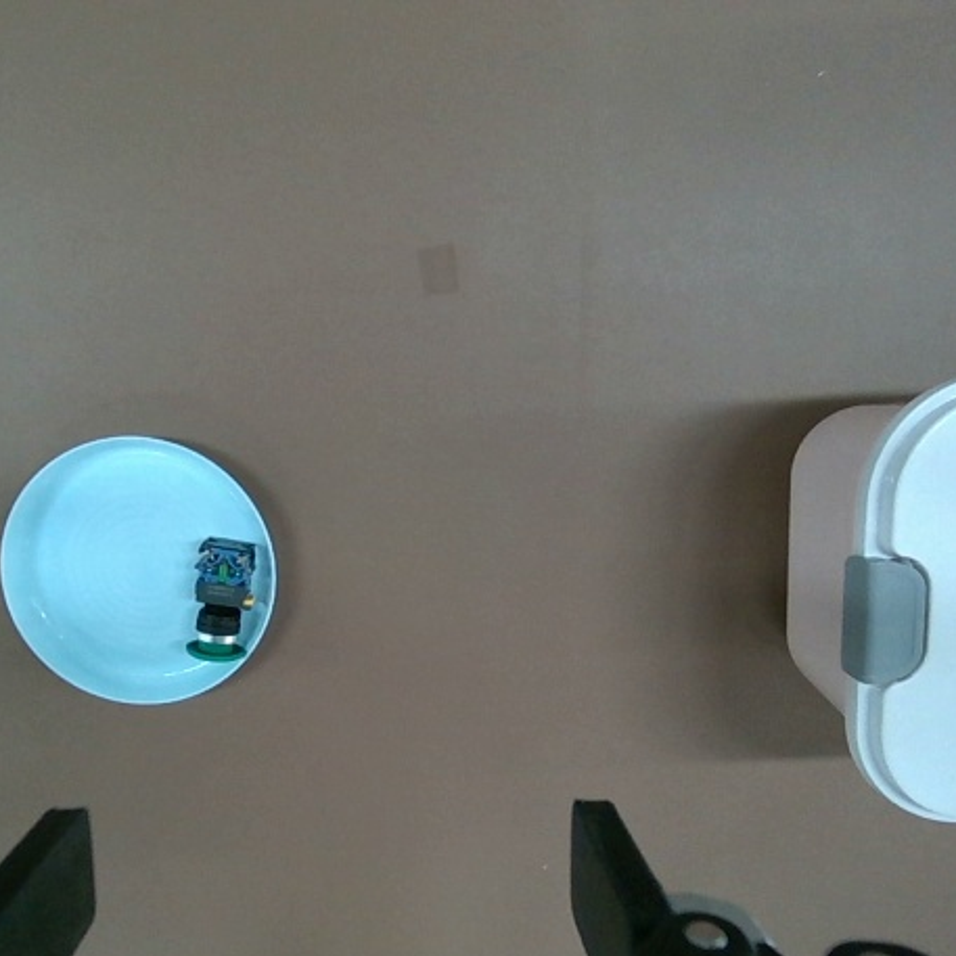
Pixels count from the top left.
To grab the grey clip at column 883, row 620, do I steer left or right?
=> right
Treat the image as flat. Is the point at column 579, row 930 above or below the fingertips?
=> below
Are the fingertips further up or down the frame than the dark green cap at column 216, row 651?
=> down
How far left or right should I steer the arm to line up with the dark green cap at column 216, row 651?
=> left: 10.4 centimeters
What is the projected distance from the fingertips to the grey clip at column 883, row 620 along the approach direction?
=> 23.7 centimeters
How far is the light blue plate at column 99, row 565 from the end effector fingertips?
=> 43.5 centimeters
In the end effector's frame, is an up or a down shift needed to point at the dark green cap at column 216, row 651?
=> down
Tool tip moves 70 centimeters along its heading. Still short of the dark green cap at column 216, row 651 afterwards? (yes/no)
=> no
